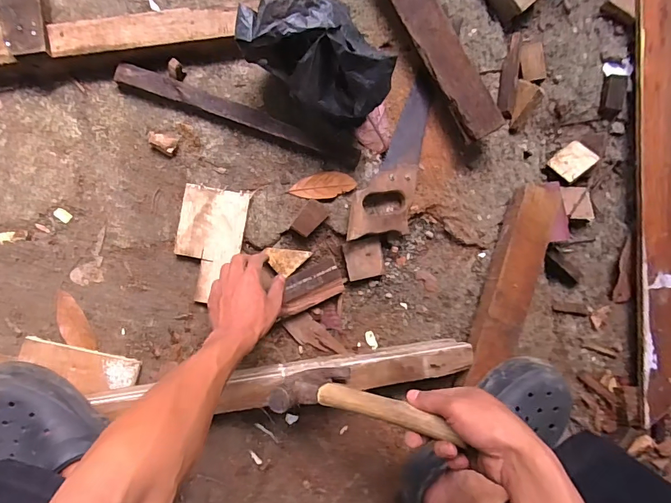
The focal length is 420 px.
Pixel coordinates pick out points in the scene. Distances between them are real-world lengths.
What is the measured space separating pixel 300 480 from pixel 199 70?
0.660m

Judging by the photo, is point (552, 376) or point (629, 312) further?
point (629, 312)

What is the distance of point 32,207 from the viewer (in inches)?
23.61

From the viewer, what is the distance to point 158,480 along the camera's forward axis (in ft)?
0.929

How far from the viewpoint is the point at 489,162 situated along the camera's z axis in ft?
2.317

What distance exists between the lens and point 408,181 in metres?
0.663

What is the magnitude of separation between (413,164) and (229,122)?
11.79 inches

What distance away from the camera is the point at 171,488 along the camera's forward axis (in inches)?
11.53

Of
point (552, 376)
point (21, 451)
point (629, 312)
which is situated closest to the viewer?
point (21, 451)

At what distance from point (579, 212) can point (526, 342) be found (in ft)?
0.740

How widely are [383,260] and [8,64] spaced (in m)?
0.645

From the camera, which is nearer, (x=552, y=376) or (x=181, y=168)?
(x=552, y=376)

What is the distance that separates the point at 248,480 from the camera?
626 mm

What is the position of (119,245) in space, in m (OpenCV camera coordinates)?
(-0.336, -0.009, 0.613)

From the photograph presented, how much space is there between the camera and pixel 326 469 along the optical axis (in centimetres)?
63.3

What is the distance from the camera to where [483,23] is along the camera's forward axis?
729mm

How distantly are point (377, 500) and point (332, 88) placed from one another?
0.601 metres

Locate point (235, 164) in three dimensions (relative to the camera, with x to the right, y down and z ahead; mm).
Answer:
(-161, -139, 650)

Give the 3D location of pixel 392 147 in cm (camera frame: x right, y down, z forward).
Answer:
(8.6, -16.2, 66.1)

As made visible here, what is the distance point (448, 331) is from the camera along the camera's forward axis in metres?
0.682

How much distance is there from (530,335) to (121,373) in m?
0.633

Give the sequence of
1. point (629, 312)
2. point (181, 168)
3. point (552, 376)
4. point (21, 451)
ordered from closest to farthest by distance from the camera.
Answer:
point (21, 451)
point (552, 376)
point (181, 168)
point (629, 312)
